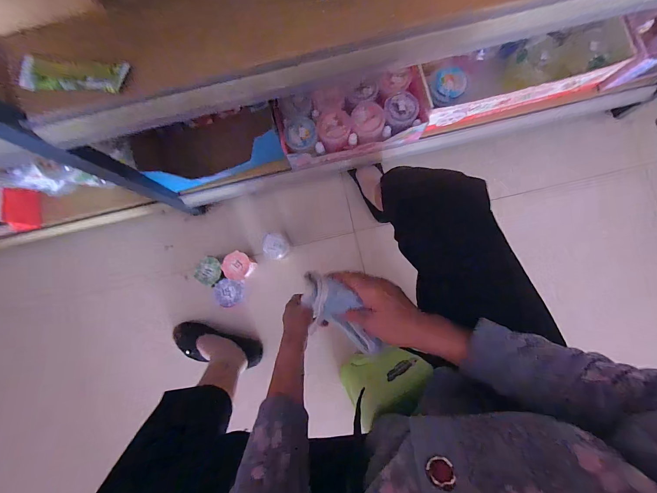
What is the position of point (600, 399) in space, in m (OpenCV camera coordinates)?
(0.237, 0.132, 0.248)

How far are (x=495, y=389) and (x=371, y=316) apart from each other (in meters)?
0.15

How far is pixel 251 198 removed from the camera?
0.77 m

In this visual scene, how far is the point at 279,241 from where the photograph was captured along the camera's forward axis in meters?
0.68

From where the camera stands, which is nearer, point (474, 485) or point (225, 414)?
point (474, 485)

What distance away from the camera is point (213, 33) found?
0.55 meters

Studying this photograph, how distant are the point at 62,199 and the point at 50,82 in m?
0.47

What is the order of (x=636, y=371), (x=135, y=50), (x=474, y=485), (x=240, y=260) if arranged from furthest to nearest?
(x=240, y=260)
(x=135, y=50)
(x=636, y=371)
(x=474, y=485)

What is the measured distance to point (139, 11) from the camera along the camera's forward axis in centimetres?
44.8

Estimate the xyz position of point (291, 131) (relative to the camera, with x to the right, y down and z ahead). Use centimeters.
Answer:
(-7.6, -23.7, 59.8)

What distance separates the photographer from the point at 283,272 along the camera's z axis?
784 mm

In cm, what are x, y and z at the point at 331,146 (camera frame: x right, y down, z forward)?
(0.7, -21.1, 61.3)

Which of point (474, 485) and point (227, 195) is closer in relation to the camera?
point (474, 485)

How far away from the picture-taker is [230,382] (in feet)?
1.99

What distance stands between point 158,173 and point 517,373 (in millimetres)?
662

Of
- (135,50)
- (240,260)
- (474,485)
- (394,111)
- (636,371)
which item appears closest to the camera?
(474,485)

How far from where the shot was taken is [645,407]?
0.739 feet

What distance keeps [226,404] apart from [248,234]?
1.380 feet

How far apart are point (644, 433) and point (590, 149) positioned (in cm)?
83.8

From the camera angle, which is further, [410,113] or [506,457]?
[410,113]

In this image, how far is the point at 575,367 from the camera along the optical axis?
0.884ft

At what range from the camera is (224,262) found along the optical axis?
0.72 m

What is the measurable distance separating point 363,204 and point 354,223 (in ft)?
0.19
